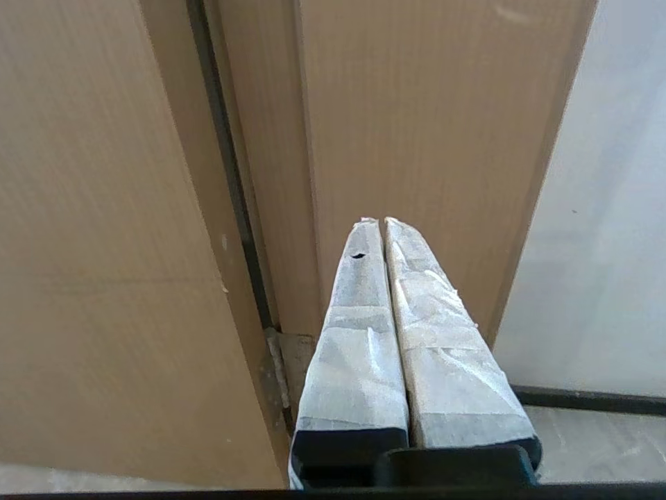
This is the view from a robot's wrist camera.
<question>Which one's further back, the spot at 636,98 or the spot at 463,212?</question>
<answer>The spot at 636,98</answer>
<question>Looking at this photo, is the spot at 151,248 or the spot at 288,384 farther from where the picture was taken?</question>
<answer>The spot at 288,384</answer>
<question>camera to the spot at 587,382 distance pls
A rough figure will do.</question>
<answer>78 cm</answer>
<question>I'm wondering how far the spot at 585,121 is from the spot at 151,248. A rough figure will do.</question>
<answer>46 cm</answer>
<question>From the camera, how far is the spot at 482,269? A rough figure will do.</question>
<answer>42 cm</answer>
